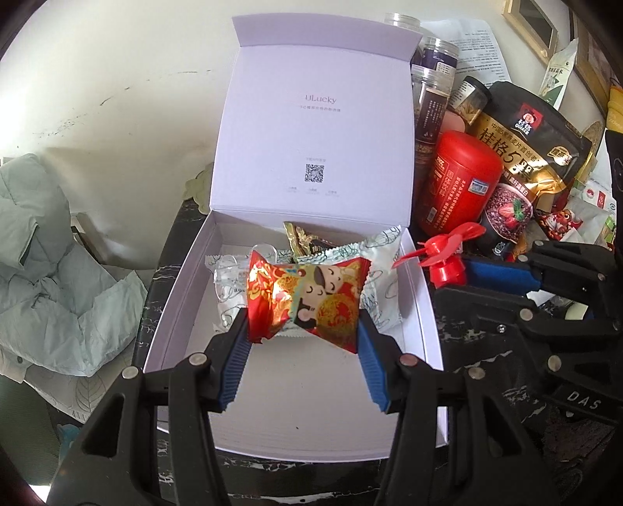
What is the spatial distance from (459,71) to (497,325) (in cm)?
45.6

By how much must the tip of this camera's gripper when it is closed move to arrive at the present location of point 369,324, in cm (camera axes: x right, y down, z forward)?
(2.9, -0.1, -2.8)

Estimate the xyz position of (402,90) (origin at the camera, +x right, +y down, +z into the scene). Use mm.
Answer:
(119, -194, 227)

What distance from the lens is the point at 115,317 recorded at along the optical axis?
40.9 cm

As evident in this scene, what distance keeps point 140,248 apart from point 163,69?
50.4cm

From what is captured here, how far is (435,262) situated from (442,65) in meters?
0.336

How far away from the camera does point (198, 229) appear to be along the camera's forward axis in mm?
309

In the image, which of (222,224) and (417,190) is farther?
(417,190)

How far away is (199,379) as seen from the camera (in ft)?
0.214

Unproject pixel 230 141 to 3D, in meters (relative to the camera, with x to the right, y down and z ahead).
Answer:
(-0.083, -0.121, 0.238)

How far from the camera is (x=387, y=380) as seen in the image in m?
0.068

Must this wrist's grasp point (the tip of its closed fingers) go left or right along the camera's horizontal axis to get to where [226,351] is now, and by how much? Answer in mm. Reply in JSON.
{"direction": "left", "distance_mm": 29}

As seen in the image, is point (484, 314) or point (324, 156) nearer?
point (484, 314)

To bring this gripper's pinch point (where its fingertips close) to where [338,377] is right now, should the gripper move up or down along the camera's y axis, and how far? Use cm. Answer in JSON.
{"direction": "down", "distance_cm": 8.0}

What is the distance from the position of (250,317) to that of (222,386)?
0.137ft

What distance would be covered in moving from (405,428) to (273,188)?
0.236 metres

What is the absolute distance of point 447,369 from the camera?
0.196m

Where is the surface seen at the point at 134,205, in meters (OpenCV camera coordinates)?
(-0.426, -0.110, 0.481)

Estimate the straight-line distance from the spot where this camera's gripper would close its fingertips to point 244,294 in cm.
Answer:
7.4

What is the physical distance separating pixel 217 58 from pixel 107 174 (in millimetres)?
370

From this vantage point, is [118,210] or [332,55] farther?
[118,210]

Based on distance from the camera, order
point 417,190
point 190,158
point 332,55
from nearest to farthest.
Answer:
point 332,55
point 417,190
point 190,158

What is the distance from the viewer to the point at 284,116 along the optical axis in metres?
0.234

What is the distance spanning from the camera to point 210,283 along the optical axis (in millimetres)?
247

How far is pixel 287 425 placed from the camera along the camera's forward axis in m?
0.159

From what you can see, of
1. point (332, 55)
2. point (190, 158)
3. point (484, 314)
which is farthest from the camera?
point (190, 158)

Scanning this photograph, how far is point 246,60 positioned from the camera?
0.224 m
